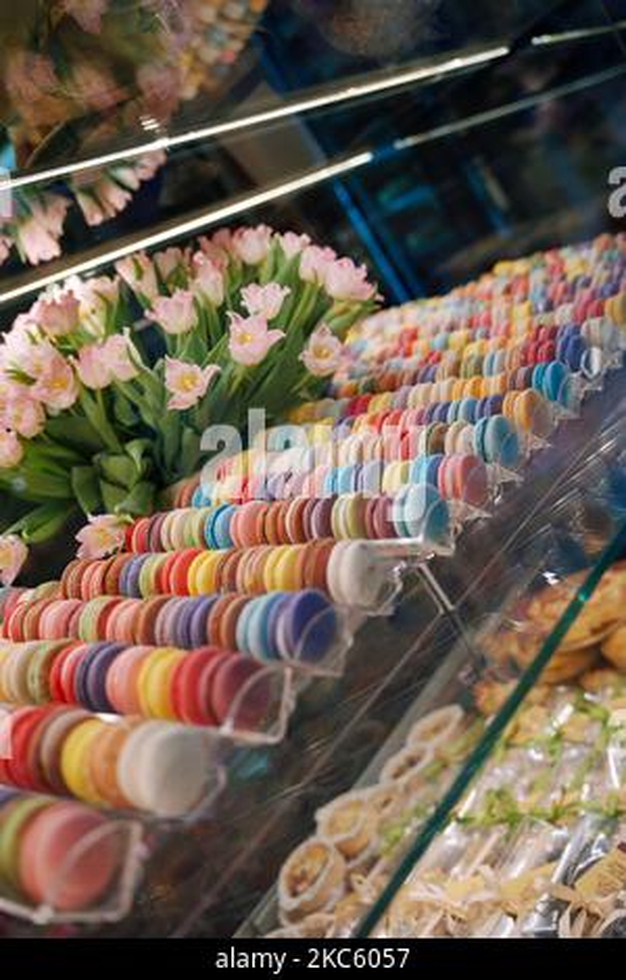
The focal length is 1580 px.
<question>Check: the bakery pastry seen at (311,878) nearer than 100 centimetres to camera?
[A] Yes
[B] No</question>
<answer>[A] Yes</answer>
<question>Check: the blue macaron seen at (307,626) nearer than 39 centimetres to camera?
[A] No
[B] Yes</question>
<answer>[A] No</answer>
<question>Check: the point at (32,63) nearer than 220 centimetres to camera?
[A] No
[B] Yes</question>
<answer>[B] Yes</answer>
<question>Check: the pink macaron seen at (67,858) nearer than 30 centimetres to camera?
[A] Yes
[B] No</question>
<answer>[B] No</answer>
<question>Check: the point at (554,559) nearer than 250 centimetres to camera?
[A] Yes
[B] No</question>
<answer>[A] Yes</answer>
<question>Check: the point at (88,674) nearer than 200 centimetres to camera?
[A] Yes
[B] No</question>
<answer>[A] Yes</answer>
